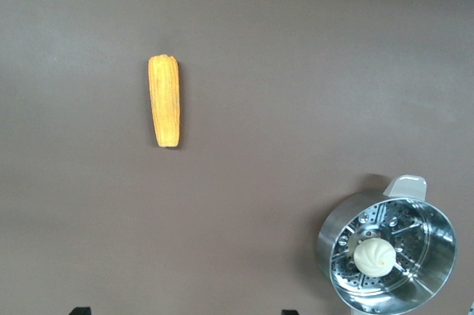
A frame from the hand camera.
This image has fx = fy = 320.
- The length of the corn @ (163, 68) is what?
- Approximately 5.9 inches.
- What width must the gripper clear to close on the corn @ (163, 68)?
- About 1.8 inches.
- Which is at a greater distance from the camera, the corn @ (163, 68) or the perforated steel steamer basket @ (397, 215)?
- The perforated steel steamer basket is more distant.
